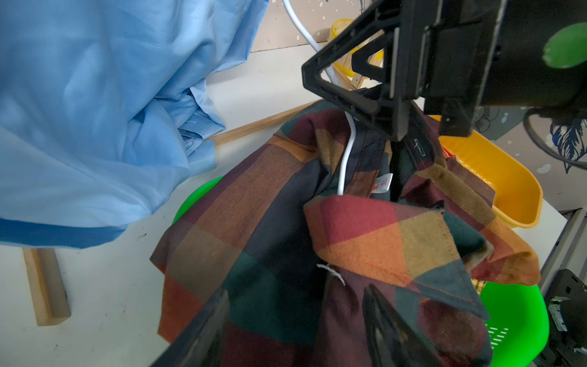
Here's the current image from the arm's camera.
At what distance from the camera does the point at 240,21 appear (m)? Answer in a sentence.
The point at 240,21 has a depth from the camera of 0.304 m.
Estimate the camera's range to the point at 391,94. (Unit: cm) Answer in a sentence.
The camera sees the point at 391,94 at a depth of 10.0 cm.
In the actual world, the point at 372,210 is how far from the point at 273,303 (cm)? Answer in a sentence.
The point at 372,210 and the point at 273,303 are 8.2 cm apart.
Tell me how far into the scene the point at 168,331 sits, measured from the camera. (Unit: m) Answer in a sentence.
The estimated depth of the point at 168,331 from the camera is 0.130 m.
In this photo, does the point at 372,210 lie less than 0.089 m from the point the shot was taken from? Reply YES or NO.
NO.
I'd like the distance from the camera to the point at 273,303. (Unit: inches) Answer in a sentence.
Looking through the camera, the point at 273,303 is about 5.1 in away.
